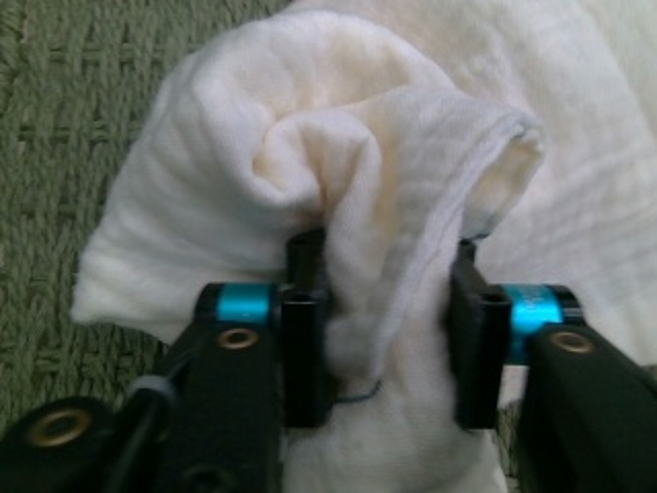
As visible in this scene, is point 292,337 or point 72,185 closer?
point 292,337

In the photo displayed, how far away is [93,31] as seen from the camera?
135mm

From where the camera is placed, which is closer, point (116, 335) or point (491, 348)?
point (491, 348)

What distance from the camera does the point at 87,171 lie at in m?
0.127

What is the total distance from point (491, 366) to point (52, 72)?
0.143 meters

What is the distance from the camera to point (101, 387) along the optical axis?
111 millimetres

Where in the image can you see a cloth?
(329, 175)

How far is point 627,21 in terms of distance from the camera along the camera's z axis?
12.8 cm

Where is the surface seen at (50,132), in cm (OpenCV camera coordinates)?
(-8.1, -3.3, 12.9)

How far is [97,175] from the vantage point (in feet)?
0.417

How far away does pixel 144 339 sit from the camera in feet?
0.327

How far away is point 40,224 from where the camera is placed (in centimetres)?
12.5

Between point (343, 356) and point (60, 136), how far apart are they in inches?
4.15

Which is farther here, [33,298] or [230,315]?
[33,298]

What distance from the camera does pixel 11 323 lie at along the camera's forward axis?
12.0cm

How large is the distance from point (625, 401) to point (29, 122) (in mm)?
155

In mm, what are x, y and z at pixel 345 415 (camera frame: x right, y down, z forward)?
(3, 33, 86)
